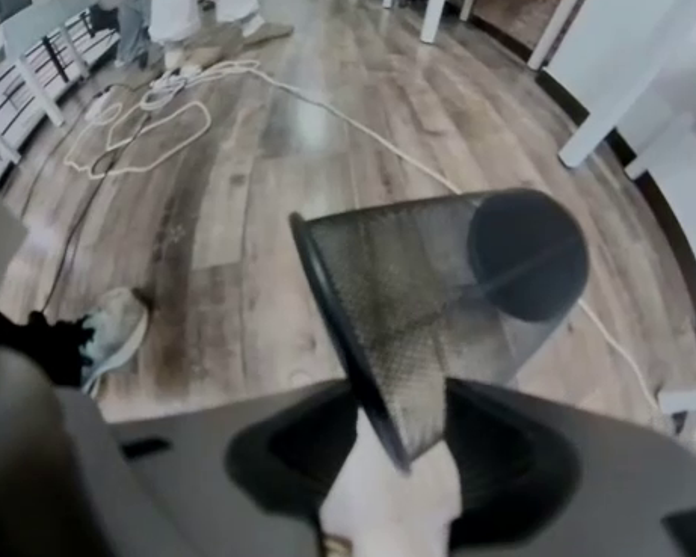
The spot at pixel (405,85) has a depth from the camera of 56.4 cm.
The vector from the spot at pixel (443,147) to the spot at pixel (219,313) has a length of 56.0 cm.
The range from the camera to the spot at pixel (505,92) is 59.1 cm.
